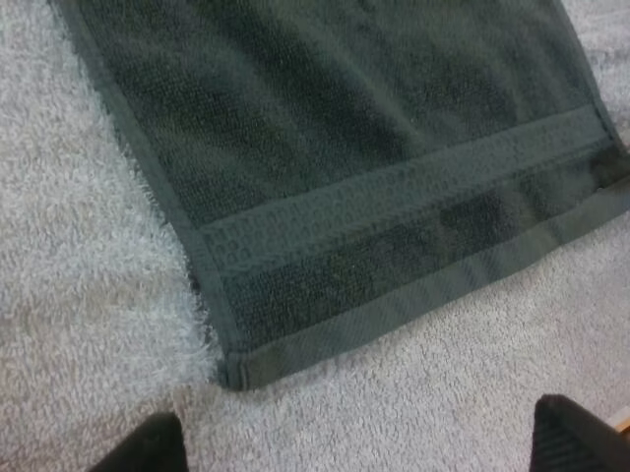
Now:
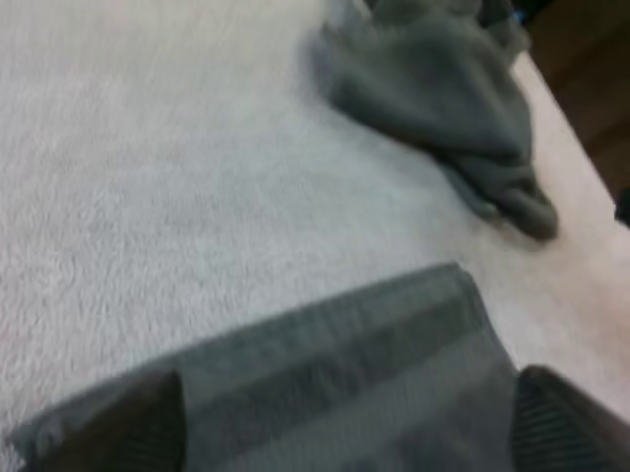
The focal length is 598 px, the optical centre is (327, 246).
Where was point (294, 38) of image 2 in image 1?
out of view
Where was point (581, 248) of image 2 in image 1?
out of view
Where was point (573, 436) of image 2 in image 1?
on the gripper
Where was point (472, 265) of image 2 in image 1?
out of view
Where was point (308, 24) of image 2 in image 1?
out of view
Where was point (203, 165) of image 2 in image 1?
out of view
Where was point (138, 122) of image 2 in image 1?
out of view
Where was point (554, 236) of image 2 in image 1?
out of view
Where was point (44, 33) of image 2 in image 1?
out of view
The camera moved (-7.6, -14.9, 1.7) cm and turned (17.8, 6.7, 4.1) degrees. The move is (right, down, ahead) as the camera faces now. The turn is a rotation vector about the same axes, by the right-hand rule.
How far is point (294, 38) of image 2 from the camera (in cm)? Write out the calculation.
Match in image 1: out of view, so can't triangulate
Depth ≈ 38.7 cm
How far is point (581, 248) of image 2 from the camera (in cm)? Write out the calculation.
Match in image 1: out of view, so can't triangulate
Depth ≈ 47.1 cm
